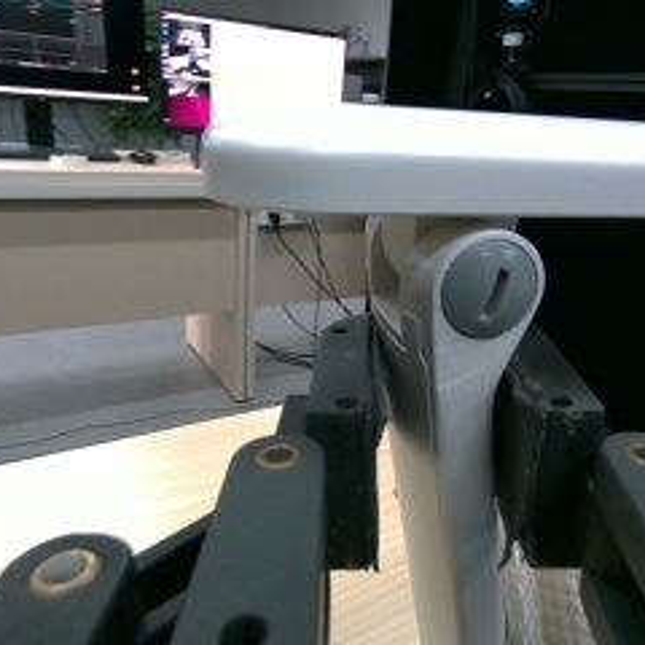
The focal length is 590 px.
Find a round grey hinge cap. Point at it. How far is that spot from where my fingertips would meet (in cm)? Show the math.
Where the fingertips would meet: at (430, 361), depth ≈ 11.4 cm
Round grey hinge cap: at (490, 286), depth ≈ 7.5 cm
Ahead = object depth - fingertip depth = 7.5 - 11.4 = -3.9 cm
Right of the fingertips ≈ 0.5 cm
Down from the fingertips ≈ -1.2 cm
Straight-line distance = sqrt(ahead^2 + right^2 + down^2) = sqrt((-3.9)^2 + 0.5^2 + (-1.2)^2) = 4.1 cm
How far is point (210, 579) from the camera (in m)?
0.052
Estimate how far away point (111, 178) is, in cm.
146.7
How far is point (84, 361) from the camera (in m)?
2.120
